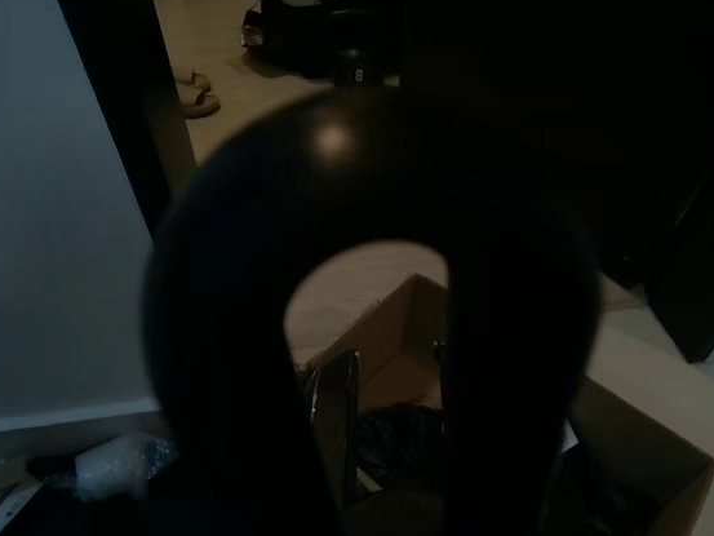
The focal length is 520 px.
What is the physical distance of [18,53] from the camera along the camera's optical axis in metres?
0.36

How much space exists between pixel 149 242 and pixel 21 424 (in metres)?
0.34

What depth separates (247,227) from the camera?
0.193ft

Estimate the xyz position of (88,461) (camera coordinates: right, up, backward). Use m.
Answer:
(-0.334, -0.241, -0.643)

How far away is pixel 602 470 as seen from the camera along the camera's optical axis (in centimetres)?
65.2

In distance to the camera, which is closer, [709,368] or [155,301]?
[155,301]

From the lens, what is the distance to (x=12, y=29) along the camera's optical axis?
13.78 inches

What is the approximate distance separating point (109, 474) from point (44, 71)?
1.585ft

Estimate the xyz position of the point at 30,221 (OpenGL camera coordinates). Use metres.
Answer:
(-0.288, 0.041, -0.456)

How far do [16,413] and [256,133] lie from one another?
731mm

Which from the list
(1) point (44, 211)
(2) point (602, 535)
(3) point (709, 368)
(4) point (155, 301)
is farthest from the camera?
(3) point (709, 368)

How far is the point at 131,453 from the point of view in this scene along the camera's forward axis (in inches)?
25.88

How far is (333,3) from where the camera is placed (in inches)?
51.45

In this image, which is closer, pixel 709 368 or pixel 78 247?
pixel 78 247

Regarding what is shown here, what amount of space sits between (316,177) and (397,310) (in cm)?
69.1

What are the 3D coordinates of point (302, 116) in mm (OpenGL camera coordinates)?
(-7, 18, -64)

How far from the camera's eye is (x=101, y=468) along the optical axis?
2.096ft

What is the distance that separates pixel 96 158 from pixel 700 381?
2.904ft

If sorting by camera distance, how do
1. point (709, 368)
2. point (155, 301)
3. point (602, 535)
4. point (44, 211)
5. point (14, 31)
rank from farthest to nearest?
1. point (709, 368)
2. point (602, 535)
3. point (44, 211)
4. point (14, 31)
5. point (155, 301)

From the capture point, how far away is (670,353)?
33.49 inches

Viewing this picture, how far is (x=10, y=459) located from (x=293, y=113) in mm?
796

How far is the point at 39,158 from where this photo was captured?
41.7 centimetres

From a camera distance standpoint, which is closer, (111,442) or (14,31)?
(14,31)
